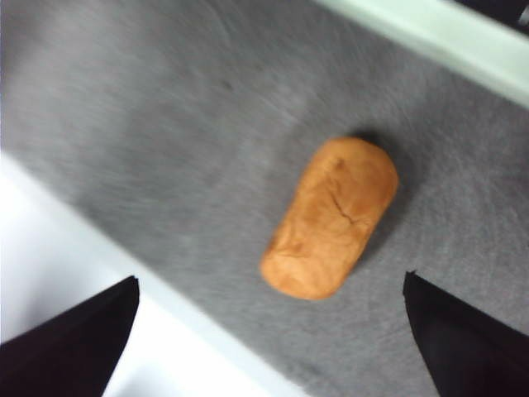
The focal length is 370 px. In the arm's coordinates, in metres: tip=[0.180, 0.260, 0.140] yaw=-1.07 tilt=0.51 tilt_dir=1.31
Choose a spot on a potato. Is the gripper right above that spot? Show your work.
Potato: at (331, 217)
Where the gripper would land: (321, 254)
Offset right in the picture ≈ 0.004 m
Offset up in the picture ≈ 0.020 m
Picture right, in the arm's axes = (cos(yaw), sin(yaw)) = (cos(-1.07), sin(-1.07)) = (0.480, -0.877)
Picture up, in the arm's axes = (-sin(yaw), cos(yaw)) = (0.877, 0.480)
Move = offset right * picture right + offset up * picture up = 0.004 * (0.480, -0.877) + 0.020 * (0.877, 0.480) = (0.019, 0.006) m
Target = tip + move = (0.180, 0.260) + (0.019, 0.006) = (0.199, 0.266) m
Distance to move = sqrt(0.019^2 + 0.006^2) = 0.01992 m
Lined up (within 0.02 m)? 0.01992 < 0.02, so yes
